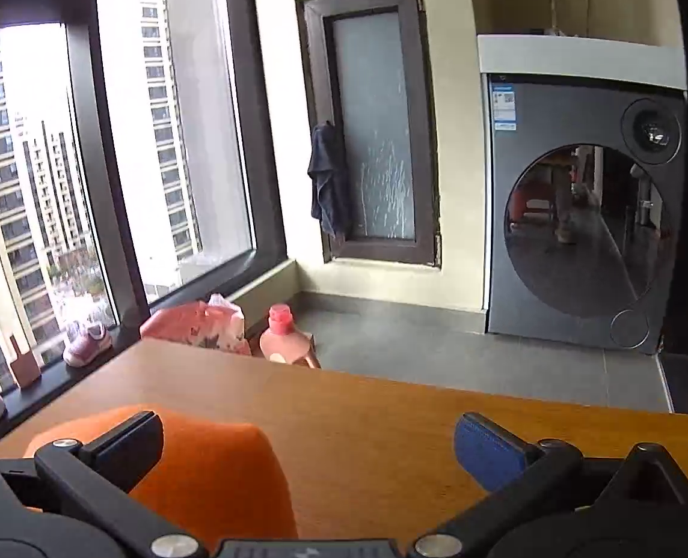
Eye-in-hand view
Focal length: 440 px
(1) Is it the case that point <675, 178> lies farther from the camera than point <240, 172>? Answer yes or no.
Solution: No
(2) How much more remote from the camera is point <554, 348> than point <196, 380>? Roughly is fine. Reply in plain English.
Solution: Along the viewing axis, point <554, 348> lies beyond point <196, 380> by 1.0 metres.
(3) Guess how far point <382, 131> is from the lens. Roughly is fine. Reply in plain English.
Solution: As far as I can tell, point <382, 131> is 1.5 metres from the camera.
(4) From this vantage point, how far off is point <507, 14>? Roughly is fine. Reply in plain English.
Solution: Looking through the camera, point <507, 14> is about 1.7 metres away.
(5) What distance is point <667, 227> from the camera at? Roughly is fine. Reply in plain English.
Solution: Point <667, 227> has a depth from the camera of 1.2 metres.
